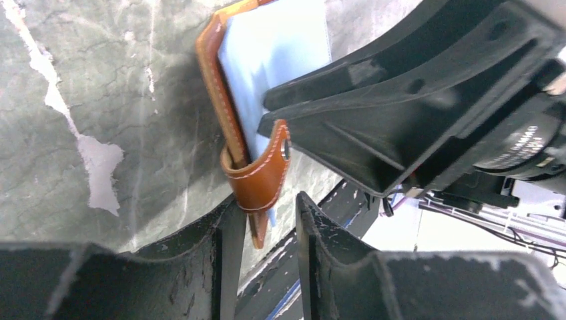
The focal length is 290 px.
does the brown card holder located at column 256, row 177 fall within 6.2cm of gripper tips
yes
